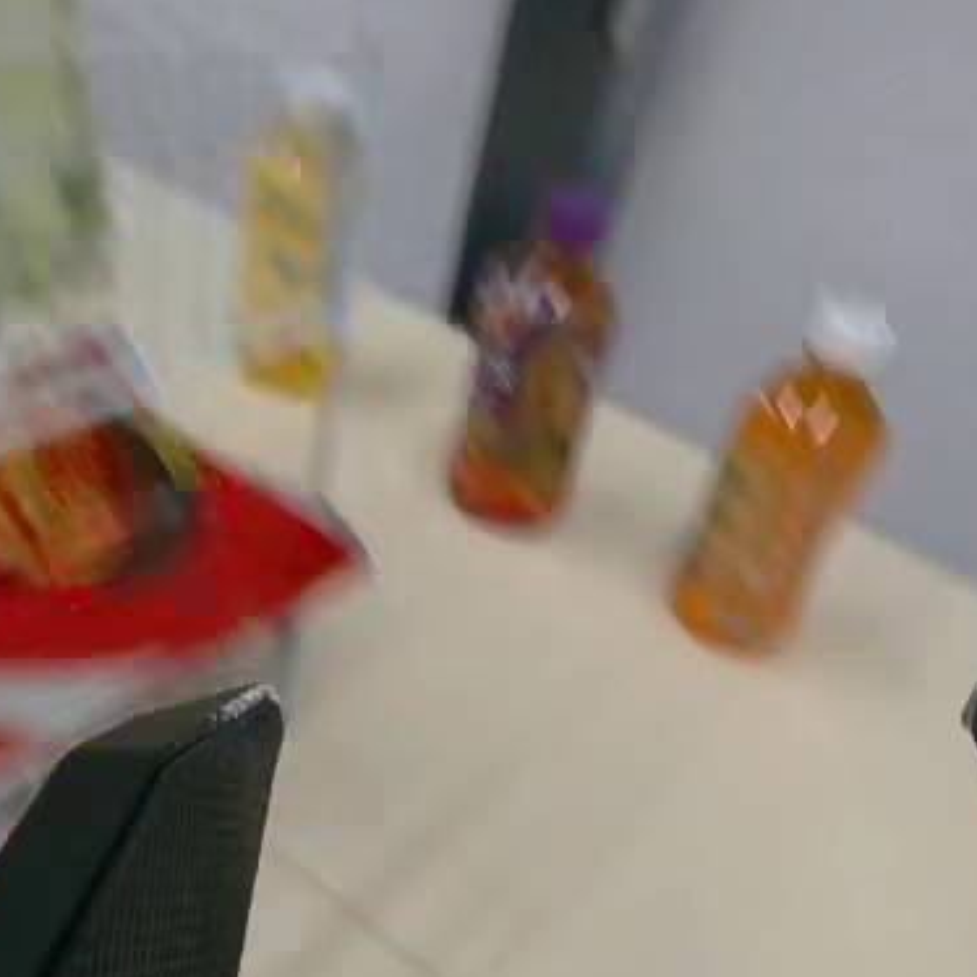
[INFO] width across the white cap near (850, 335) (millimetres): 34
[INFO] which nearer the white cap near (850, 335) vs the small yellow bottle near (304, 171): white cap
